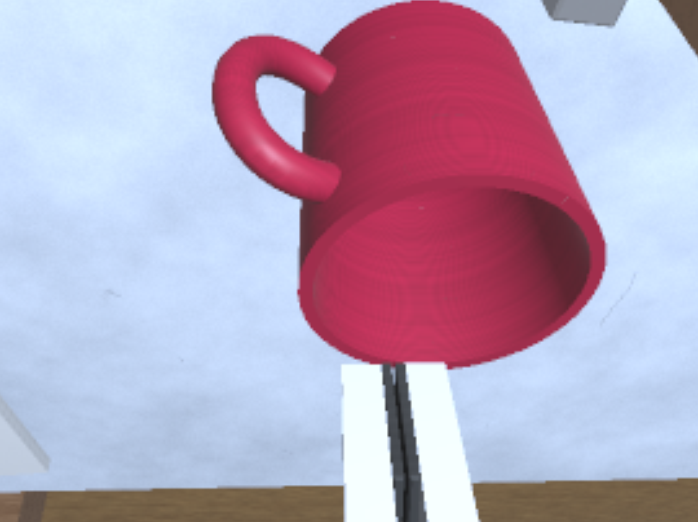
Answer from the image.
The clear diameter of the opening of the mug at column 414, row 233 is 65 millimetres.
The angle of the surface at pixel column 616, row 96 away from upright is 90°.
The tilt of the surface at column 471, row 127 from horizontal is 87°.
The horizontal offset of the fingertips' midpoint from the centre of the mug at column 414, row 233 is 23 millimetres.
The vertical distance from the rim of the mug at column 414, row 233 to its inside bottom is 65 millimetres.
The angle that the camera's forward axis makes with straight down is 49°.
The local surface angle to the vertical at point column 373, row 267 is 2°.
